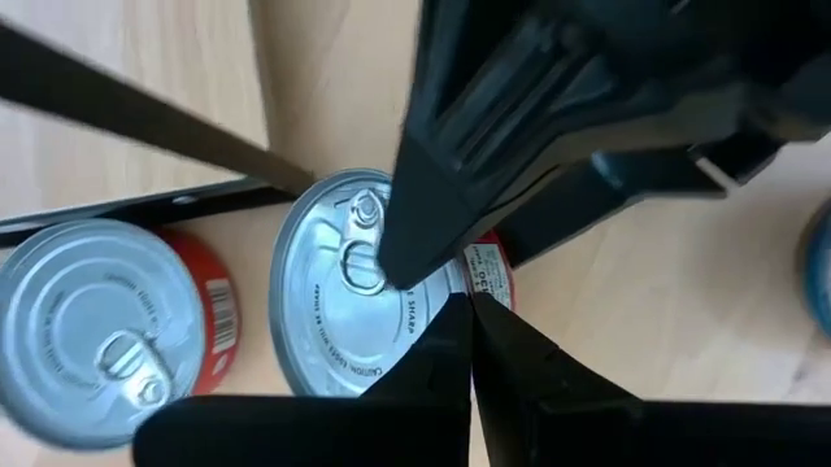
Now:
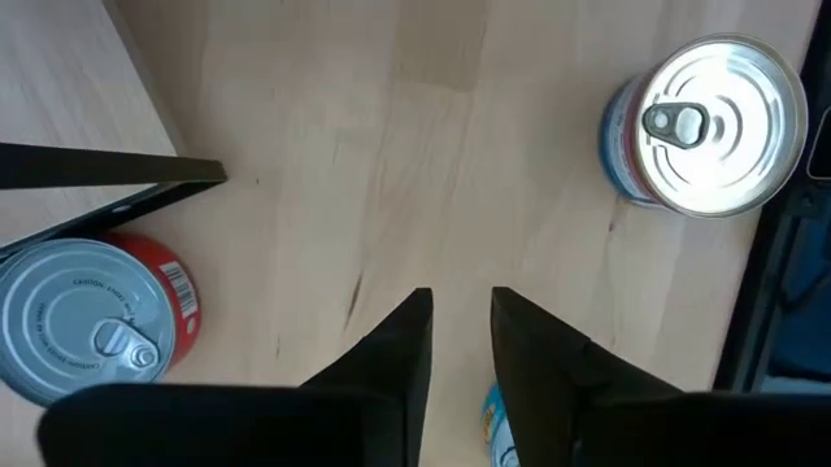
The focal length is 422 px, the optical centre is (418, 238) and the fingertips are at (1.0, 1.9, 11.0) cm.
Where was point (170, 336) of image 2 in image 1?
[191, 372]
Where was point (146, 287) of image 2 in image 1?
[182, 302]
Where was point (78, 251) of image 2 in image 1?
[124, 239]
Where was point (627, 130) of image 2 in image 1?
out of view
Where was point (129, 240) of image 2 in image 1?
[183, 241]
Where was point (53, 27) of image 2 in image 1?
out of view
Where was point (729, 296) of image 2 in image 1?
out of view
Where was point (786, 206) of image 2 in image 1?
out of view
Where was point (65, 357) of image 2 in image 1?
[63, 366]
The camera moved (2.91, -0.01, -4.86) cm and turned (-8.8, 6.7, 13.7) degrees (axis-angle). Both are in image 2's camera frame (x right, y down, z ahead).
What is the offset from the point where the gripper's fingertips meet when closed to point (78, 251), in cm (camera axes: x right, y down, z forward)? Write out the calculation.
In image 1: (124, 239)
Lens distortion: small
Without the rotation = (124, 239) rotated by (8.8, -6.7, -13.7) degrees = (46, 254)
Parallax in x = 46 - 78 = -32 px
Pixels from centre = 46 - 418 = -372 px
Depth = (focal length * move right - pixels from centre * move ahead) / parallax = (422 * 2.91 - (-372) * (-4.86)) / (-32) = (1228.02 - 1807.92) / (-32) = -579.9 / (-32) = 18.1 cm
Right of the camera ≈ -14.8 cm
Down from the camera ≈ 0.6 cm
Offset = (right, down, depth) - fingertips = (-14.8, 0.6, 18.1) - (1.0, 1.9, 11.0) = (-15.8, -1.3, 7.1) cm
Would closing now pinch that exact spot? no
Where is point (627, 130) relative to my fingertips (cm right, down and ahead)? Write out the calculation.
In image 1: out of view, so can't triangulate
Estimated depth ≈ 19.8 cm
Right of the camera = (x - centre x) * depth / focal length = (627 - 418) * 19.8 / 422 = 9.8 cm
Down from the camera = (y - centre y) * depth / focal length = (130 - 238) * 19.8 / 422 = -5.1 cm
Offset = (right, down, depth) - fingertips = (9.8, -5.1, 19.8) - (1.0, 1.9, 11.0) = (8.8, -7.0, 8.8) cm
Would closing now pinch that exact spot? no
